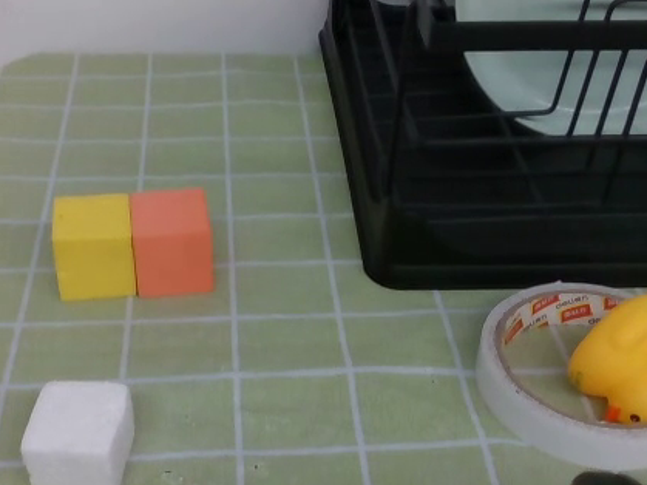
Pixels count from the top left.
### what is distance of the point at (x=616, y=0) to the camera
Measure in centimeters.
54.0 cm, roughly.

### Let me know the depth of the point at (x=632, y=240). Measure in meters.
The camera is 0.471 m from the point at (x=632, y=240).

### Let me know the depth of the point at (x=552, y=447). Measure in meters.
Depth: 0.382 m.

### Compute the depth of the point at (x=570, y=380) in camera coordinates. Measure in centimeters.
Looks like 42.0 cm.

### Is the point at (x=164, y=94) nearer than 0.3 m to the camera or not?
Nope

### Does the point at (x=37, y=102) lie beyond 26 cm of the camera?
Yep

